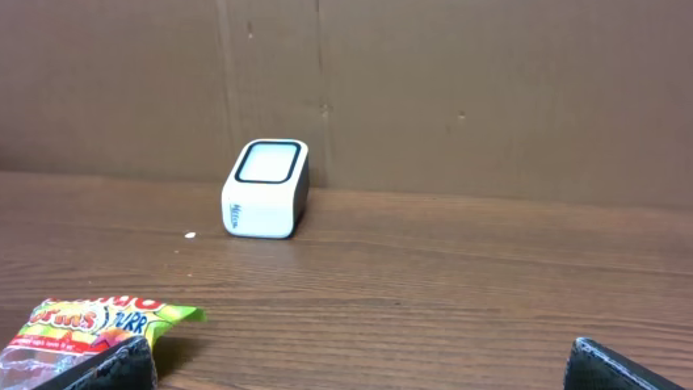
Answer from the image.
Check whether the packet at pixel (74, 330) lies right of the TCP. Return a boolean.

false

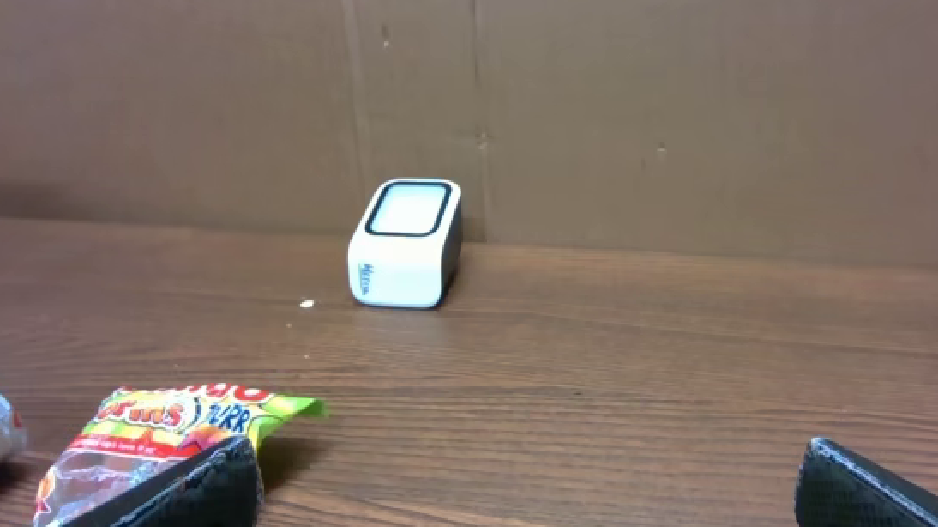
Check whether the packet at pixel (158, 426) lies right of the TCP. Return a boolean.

false

